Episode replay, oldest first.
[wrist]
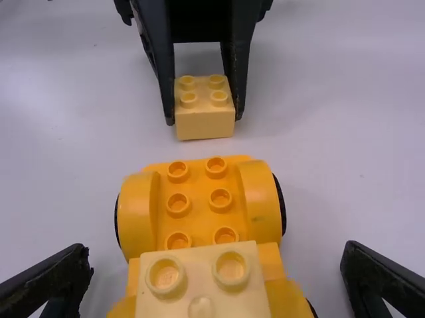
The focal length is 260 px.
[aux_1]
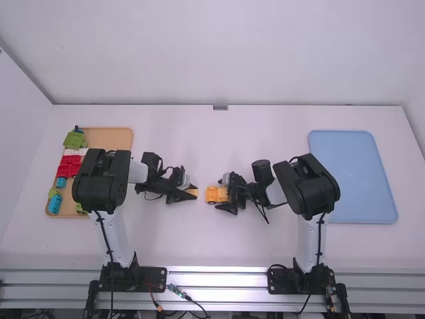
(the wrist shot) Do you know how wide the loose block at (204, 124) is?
0.031 meters
